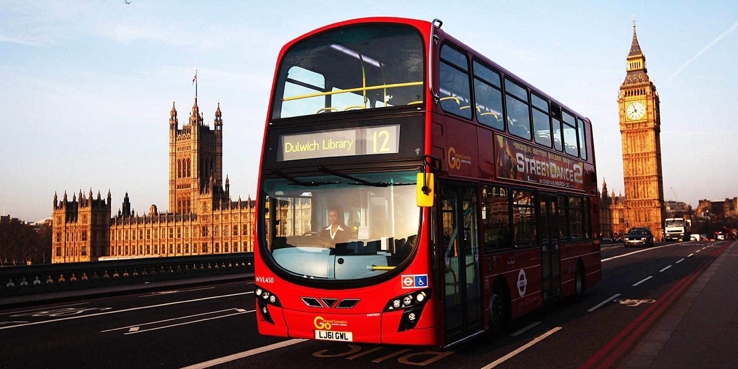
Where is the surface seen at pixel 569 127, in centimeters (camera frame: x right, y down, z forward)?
(467, -133, 1366)

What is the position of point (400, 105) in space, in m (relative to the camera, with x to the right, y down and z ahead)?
(0.39, -0.99, 7.34)

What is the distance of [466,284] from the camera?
7973 mm

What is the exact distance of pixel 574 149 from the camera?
13945mm

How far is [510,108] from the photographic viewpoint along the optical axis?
33.9 ft

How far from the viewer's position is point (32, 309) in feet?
47.6

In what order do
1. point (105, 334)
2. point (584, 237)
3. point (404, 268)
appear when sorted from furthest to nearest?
point (584, 237)
point (105, 334)
point (404, 268)

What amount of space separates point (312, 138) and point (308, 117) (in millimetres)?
317

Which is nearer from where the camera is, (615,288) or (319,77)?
(319,77)

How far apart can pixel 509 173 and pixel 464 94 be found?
196cm

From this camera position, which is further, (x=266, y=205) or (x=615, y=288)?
(x=615, y=288)

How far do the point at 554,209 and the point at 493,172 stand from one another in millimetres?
3468

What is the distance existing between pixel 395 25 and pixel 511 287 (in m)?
4.57

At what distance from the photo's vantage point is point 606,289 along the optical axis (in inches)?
643

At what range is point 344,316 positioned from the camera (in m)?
6.96

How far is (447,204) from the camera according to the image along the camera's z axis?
300 inches

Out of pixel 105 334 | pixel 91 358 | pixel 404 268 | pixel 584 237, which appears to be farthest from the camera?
pixel 584 237

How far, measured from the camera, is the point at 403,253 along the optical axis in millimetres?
6945

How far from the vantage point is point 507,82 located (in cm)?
1041

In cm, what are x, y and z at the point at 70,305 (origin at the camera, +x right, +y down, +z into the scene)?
(-771, 312, 1510)

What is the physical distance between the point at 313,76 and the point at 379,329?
371cm

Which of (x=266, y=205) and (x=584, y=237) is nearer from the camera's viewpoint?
(x=266, y=205)

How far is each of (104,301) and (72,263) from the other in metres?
1.99
